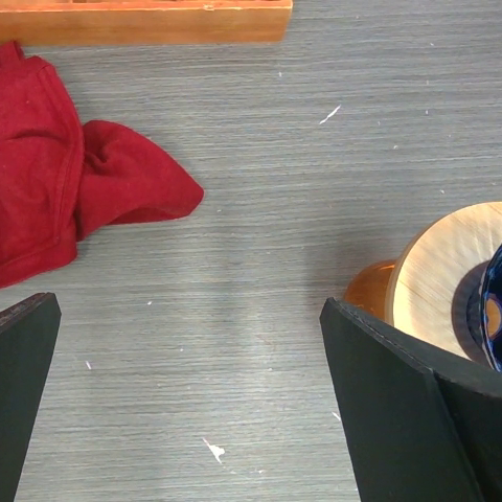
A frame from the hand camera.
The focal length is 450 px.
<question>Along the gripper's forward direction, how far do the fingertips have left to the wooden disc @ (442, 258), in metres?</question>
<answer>0.06</answer>
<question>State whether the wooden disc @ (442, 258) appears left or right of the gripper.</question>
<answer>right</answer>
